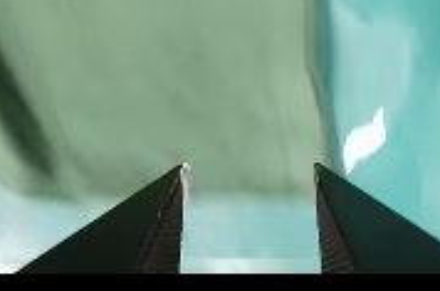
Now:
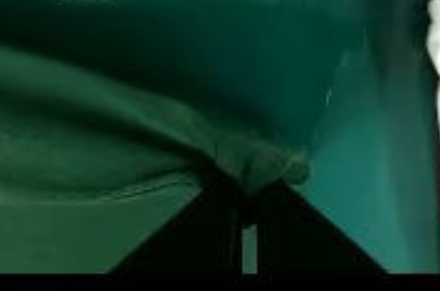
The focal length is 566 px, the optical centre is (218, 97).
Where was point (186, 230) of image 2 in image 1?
on the gripper
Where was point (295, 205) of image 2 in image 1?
on the gripper
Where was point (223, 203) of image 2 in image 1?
on the gripper
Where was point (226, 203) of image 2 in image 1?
on the gripper
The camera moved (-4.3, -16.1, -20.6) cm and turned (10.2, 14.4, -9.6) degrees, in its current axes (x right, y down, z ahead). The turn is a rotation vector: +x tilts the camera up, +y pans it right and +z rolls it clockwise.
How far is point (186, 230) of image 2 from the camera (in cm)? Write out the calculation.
Match in image 1: it moves with the camera, so can't triangulate
Depth by eye ≈ 12.1 cm
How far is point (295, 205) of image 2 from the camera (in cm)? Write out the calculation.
Match in image 1: it moves with the camera, so can't triangulate
Depth by eye ≈ 13.4 cm
